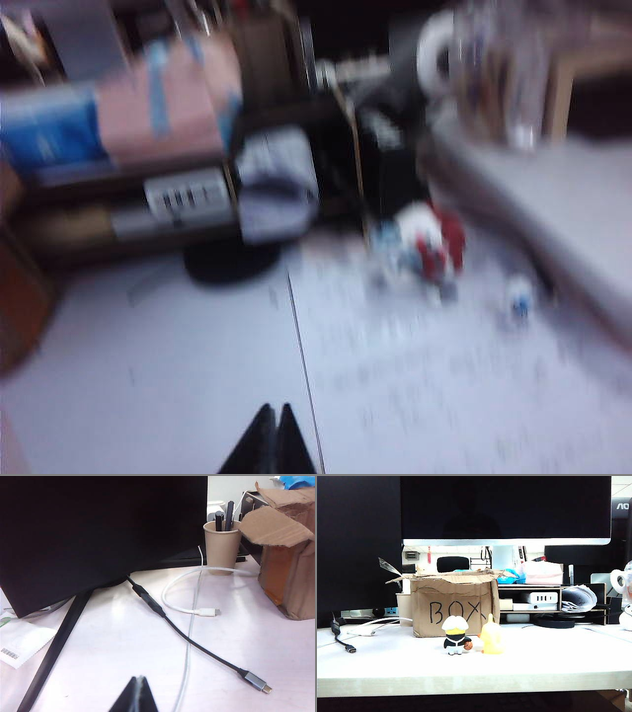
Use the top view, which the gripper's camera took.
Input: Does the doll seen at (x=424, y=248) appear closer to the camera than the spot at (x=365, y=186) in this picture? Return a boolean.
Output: true
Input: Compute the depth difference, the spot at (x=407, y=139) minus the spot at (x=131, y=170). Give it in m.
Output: 0.067 m
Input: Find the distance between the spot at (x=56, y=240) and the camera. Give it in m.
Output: 0.460 m
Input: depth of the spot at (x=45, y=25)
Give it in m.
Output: 0.498 m
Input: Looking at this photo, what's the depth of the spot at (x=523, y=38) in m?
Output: 0.436 m
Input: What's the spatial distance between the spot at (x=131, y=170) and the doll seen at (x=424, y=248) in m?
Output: 0.283 m
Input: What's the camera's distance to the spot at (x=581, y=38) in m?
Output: 0.449 m
